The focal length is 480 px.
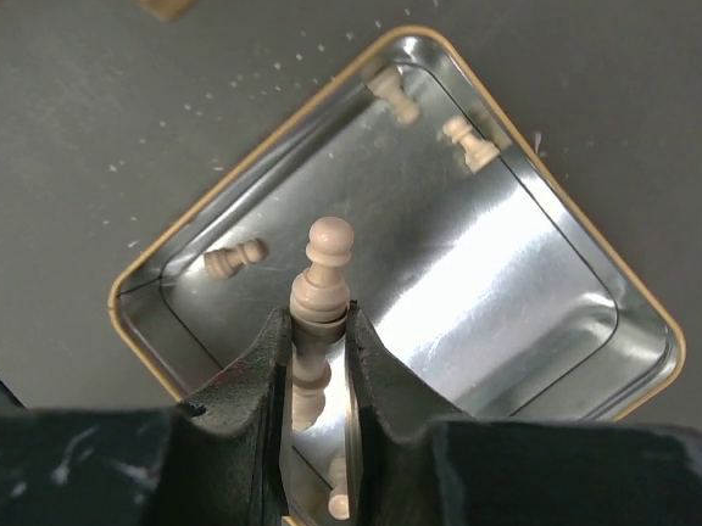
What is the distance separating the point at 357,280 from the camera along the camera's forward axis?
0.822ft

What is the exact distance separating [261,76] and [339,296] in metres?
0.156

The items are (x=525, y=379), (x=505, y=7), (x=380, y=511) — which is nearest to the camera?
(x=380, y=511)

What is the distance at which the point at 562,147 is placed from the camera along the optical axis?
242 mm

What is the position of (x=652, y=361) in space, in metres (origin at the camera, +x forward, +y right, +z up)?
(0.214, 0.133, -0.043)

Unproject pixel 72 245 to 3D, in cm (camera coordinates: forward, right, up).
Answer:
(25.4, -15.2, 1.0)

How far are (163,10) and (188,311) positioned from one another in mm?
152

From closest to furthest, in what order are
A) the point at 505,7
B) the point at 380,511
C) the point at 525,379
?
the point at 380,511 < the point at 505,7 < the point at 525,379

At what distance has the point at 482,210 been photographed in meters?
0.245

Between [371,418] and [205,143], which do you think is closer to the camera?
[371,418]

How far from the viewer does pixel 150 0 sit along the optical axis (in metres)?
0.215

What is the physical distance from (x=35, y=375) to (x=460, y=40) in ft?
0.960

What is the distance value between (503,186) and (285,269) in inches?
4.70

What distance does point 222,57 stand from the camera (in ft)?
0.785

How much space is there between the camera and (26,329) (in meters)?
0.261

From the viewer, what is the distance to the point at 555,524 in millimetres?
31

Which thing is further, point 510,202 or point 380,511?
point 510,202

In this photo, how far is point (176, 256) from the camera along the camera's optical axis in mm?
251

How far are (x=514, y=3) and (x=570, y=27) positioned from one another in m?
0.030

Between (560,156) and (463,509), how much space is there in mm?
242

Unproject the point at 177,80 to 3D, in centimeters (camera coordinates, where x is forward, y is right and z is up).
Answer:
(24.1, -9.0, 9.4)

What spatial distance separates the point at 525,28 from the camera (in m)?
0.235

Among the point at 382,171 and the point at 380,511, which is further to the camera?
the point at 382,171
